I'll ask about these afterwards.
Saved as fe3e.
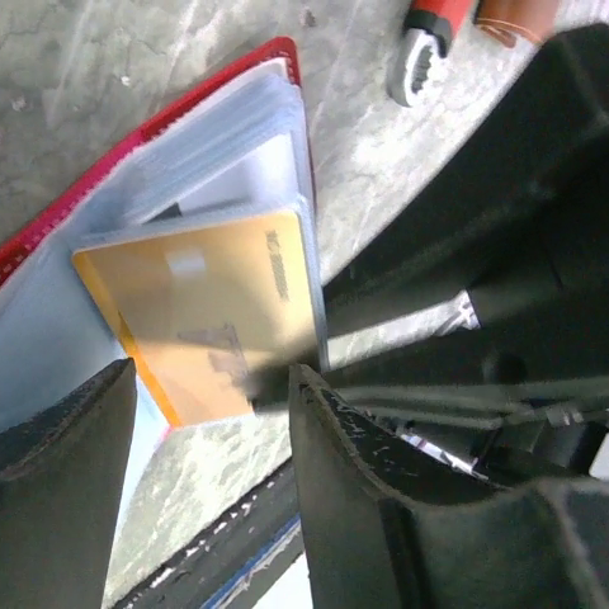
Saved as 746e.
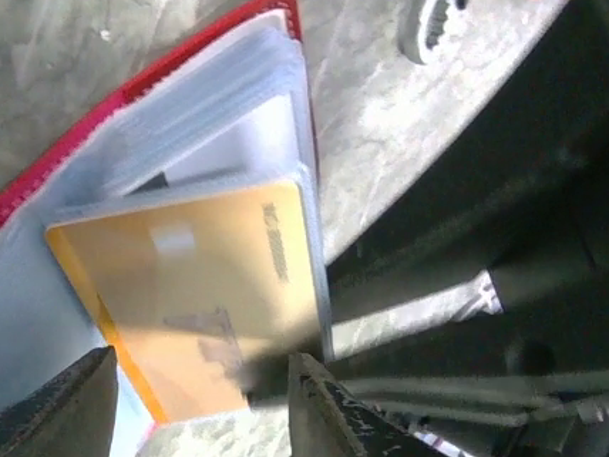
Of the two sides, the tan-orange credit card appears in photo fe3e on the left.
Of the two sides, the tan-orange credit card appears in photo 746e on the left.
